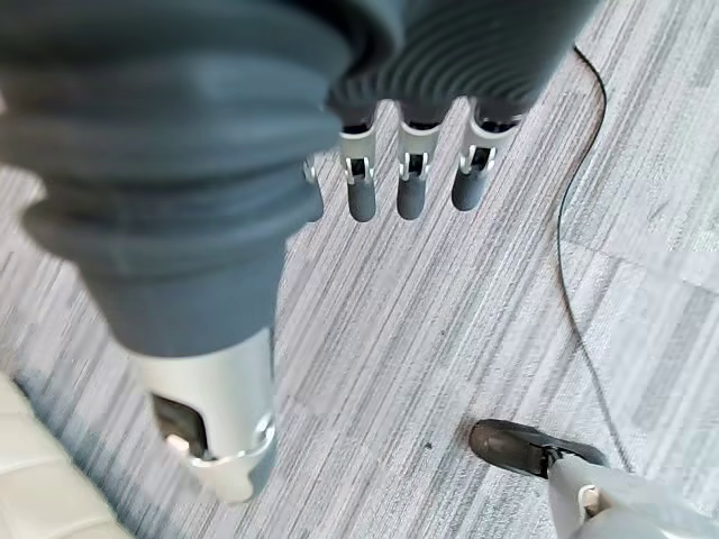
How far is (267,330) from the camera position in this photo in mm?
87

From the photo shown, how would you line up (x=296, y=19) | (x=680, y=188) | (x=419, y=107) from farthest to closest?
(x=680, y=188) > (x=419, y=107) > (x=296, y=19)

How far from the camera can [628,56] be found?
58.3cm

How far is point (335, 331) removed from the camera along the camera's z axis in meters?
0.667

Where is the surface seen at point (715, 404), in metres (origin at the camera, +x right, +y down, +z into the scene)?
(0.527, 0.167, 0.494)

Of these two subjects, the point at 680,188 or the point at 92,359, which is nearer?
the point at 680,188

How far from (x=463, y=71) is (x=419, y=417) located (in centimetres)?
60.7

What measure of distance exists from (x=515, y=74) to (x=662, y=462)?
674 millimetres

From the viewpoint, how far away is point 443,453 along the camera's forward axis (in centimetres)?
58.7

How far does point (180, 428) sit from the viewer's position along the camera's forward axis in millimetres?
72

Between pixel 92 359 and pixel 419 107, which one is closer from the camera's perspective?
pixel 419 107

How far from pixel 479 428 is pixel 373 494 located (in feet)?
0.712

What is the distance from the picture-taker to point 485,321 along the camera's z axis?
0.593 metres

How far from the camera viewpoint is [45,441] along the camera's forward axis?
743mm

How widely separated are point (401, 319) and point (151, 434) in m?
0.593

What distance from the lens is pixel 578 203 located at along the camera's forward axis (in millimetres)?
578

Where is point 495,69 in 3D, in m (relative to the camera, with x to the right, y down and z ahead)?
(0.030, -0.042, 0.069)

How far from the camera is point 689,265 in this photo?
0.523 meters

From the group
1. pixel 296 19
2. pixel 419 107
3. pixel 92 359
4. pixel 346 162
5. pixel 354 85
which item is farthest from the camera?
pixel 92 359

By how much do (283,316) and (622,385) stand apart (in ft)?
1.876

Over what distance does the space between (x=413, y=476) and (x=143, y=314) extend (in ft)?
2.055

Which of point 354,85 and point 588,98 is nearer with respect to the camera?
point 354,85

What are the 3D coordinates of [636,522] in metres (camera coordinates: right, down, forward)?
(0.242, 0.194, 0.288)
